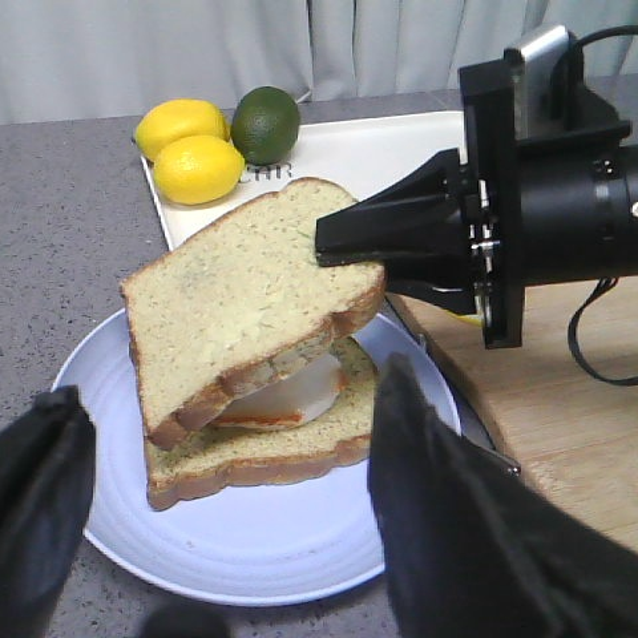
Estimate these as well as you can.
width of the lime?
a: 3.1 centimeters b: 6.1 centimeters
b
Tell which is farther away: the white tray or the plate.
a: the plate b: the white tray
b
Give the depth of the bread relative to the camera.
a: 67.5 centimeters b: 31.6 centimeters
b
